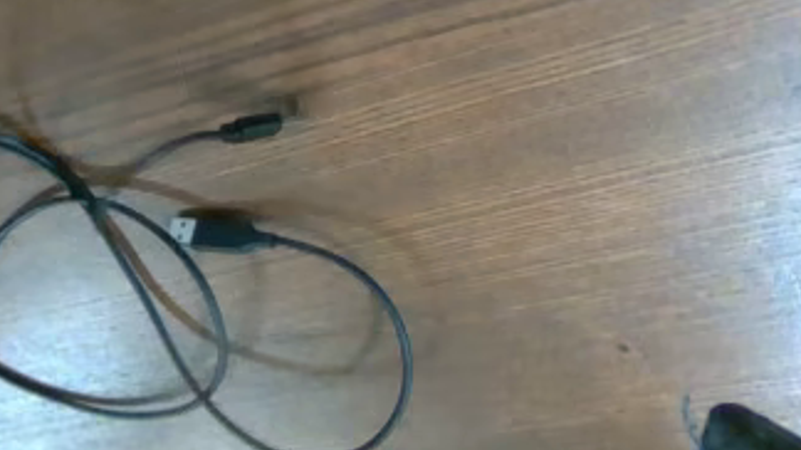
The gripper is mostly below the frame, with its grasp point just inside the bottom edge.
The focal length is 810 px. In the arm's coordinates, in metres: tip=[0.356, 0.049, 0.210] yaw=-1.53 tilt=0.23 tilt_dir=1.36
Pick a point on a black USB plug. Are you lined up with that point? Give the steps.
Black USB plug: pixel (211, 228)
Going straight down, the gripper lands at: (464, 28)
Error right in the picture ≈ -0.101 m
Error up in the picture ≈ -0.091 m
Picture right, in the arm's axes = (cos(yaw), sin(yaw)) = (cos(-1.53), sin(-1.53)) = (0.041, -0.999)
Picture up, in the arm's axes = (-sin(yaw), cos(yaw)) = (0.999, 0.041)
Move = error right × picture right + error up × picture up = -0.101 × (0.041, -0.999) + (-0.091) × (0.999, 0.041) = (-0.095, 0.097) m
Goal = tip + move = (0.356, 0.049) + (-0.095, 0.097) = (0.261, 0.146) m
Distance to move = √((-0.095)² + 0.097²) = 0.136 m
Lined up (within 0.02 m)? 0.136 ≥ 0.02, so no
